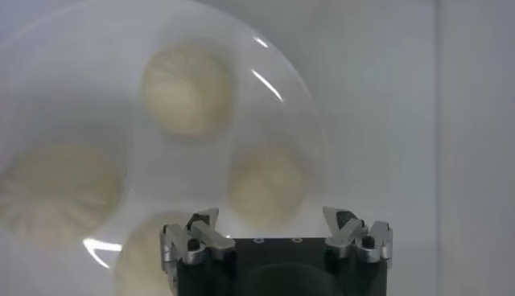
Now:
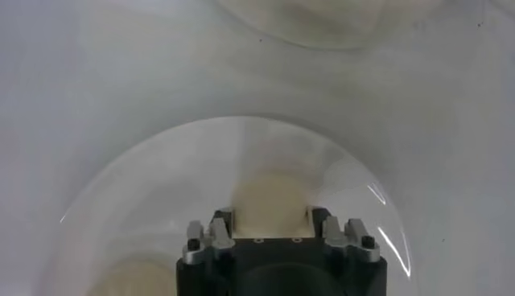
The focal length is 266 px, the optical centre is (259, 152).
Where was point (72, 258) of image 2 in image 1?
out of view
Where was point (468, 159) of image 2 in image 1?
[359, 43]
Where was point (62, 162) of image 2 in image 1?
out of view
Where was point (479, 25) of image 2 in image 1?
out of view
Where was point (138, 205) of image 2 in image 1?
[51, 88]
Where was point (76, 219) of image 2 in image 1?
out of view
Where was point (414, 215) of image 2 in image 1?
[323, 91]
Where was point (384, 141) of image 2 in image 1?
[286, 28]
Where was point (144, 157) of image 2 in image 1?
[48, 32]
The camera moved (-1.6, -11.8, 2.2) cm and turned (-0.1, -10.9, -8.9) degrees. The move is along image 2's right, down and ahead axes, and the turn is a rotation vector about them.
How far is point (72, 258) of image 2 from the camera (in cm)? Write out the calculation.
Same point in image 1: out of view, so can't triangulate
Estimated depth ≈ 20.8 cm
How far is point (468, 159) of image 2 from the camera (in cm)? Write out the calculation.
Same point in image 1: (359, 43)
Lens distortion: small
Without the rotation = (359, 43) rotated by (0.1, 10.9, 8.9) degrees = (440, 54)
Parallax in y = 54 - 159 = -105 px
Pixels from centre = 54 - 152 = -98 px
Depth = (focal length * move down - pixels from centre * move ahead) / parallax = (266 * (-11.8) - (-98) * 2.2) / (-105) = (-3138.8 - (-215.6)) / (-105) = -2923.2 / (-105) = 27.8 cm
